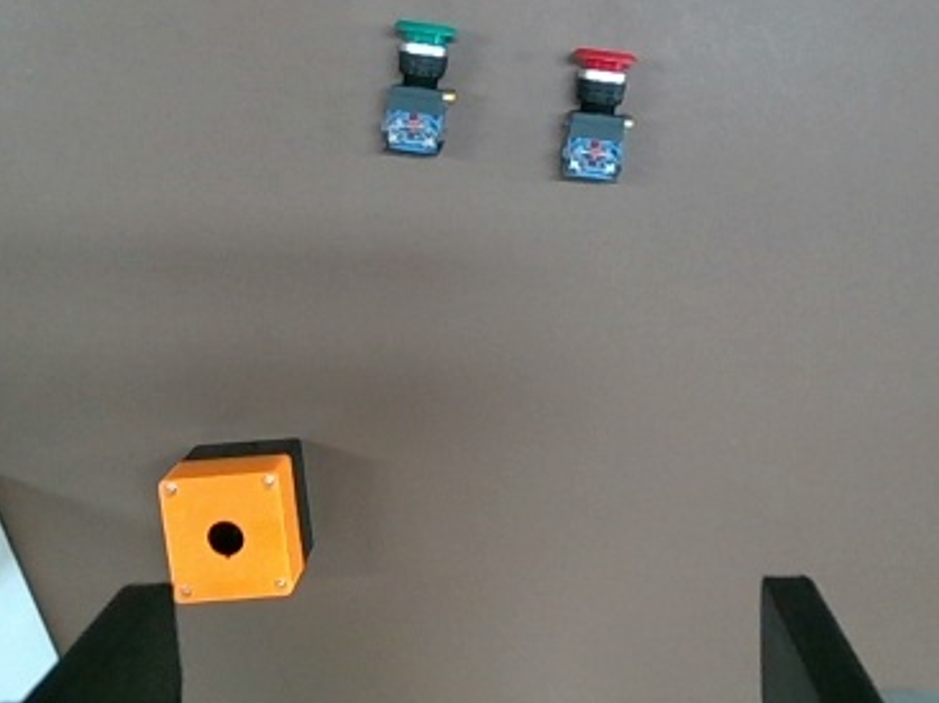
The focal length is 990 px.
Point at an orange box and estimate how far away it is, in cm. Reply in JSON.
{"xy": [236, 525], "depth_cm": 59.0}
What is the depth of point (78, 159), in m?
0.622
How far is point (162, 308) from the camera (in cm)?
63.6
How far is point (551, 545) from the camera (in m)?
0.659
